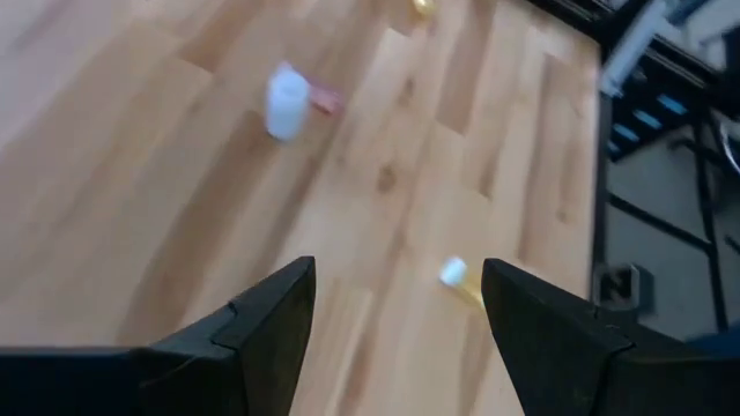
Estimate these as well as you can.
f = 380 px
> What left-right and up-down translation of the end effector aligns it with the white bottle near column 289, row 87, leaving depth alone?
Left by 3.1 in, up by 1.8 in
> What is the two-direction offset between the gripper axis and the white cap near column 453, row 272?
Right by 2.6 in, down by 4.7 in
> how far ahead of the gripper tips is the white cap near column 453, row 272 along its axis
8.5 in
